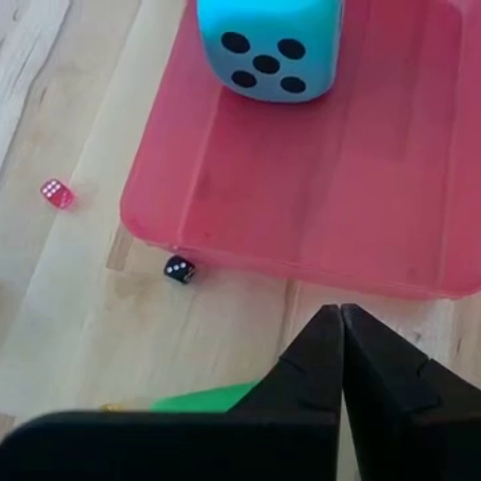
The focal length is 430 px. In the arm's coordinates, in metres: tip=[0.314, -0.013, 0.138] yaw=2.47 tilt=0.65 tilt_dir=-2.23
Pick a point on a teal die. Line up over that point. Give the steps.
Teal die: pixel (269, 38)
Spot straight below the gripper: (323, 352)
Error right in the image: about -0.029 m
Error up in the image: about 0.166 m
Image right, in the arm's axes = (cos(yaw), sin(yaw)) = (cos(2.47), sin(2.47)) = (-0.783, 0.622)
Image up, in the arm's axes = (-sin(yaw), cos(yaw)) = (-0.622, -0.783)
Move = error right * image right + error up * image up = -0.029 * (-0.783, 0.622) + 0.166 * (-0.622, -0.783) = (-0.081, -0.148) m
Goal = tip + move = (0.314, -0.013) + (-0.081, -0.148) = (0.233, -0.161) m
Distance to move = sqrt((-0.081)^2 + (-0.148)^2) = 0.169 m
Lined up to begin with (within 0.02 m)? 0.169 >= 0.02, so no
